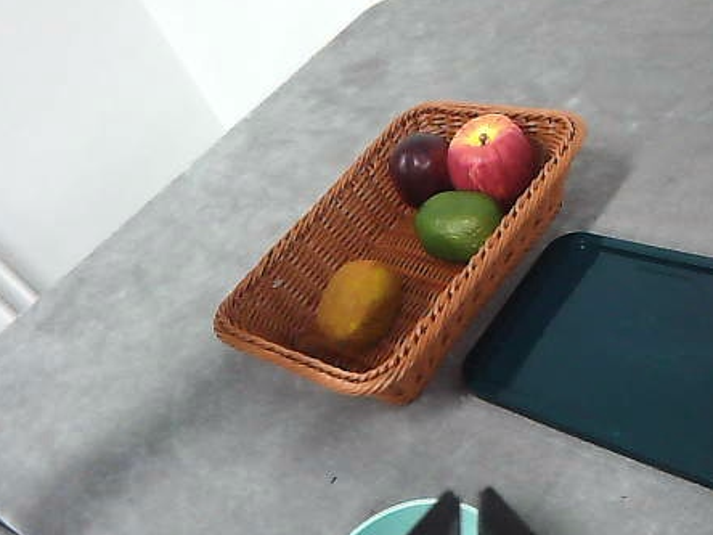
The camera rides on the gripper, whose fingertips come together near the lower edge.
How much left-right adjustment before the fingers are lined up with the flat dark green rectangular tray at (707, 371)? No need to be exact. -> 15 cm to the right
my fingertips and the small rounded orange-brown fruit: how far apart? No need to be exact. -> approximately 41 cm
The green fruit within 20 cm of the fingers' ends? -> no
Robot, how far forward along the approach axis is the flat dark green rectangular tray from your fingertips? No need to be exact. -> approximately 31 cm
